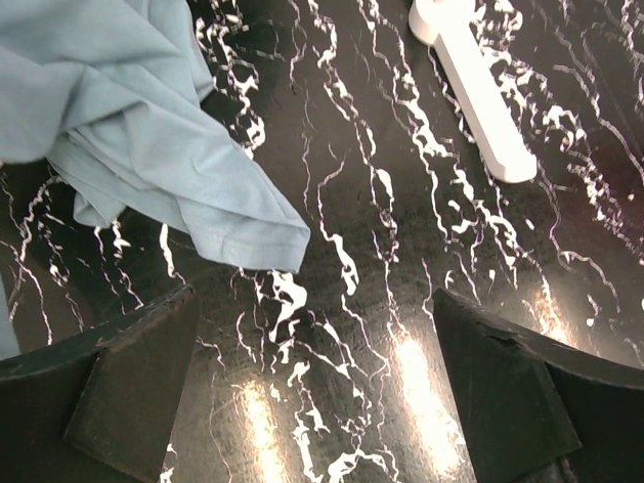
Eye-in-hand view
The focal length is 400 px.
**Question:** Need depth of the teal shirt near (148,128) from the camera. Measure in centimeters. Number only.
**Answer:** 29.9

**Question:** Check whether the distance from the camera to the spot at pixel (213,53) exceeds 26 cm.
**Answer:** yes

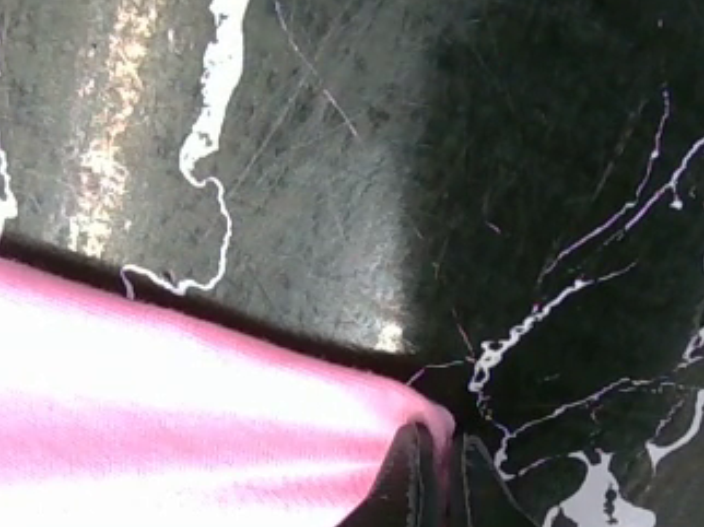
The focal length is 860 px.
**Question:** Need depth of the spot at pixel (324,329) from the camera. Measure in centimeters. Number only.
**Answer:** 14.7

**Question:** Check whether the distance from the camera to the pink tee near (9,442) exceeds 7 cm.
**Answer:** yes

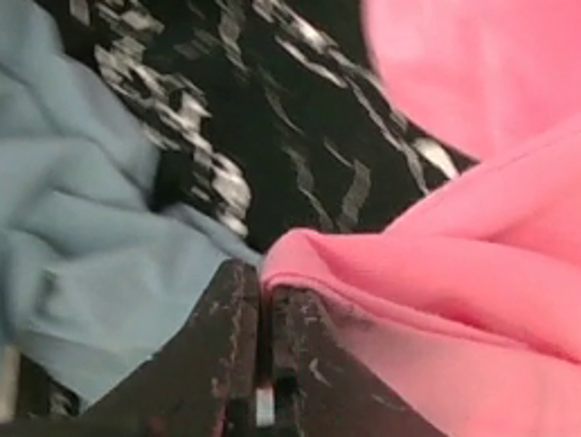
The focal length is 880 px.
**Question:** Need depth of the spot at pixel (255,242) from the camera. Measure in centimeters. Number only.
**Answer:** 46.4

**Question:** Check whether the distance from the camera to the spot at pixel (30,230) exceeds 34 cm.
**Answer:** yes

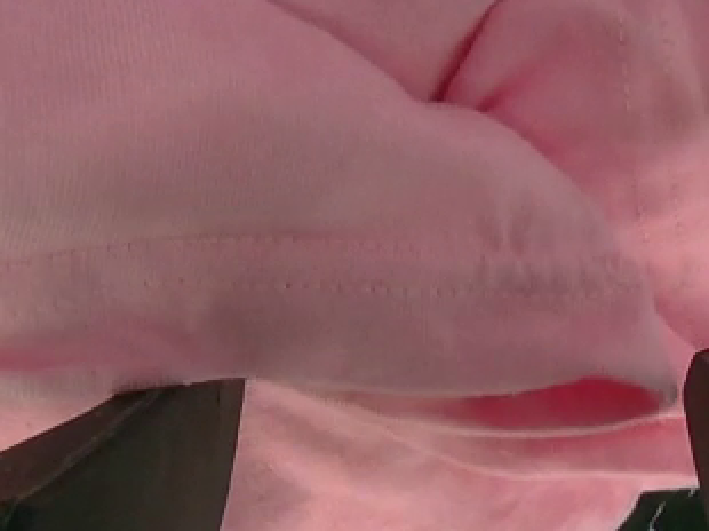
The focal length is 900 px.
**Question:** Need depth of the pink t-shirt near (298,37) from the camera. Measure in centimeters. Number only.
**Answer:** 11.9

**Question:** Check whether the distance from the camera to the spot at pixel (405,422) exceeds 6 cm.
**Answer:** yes

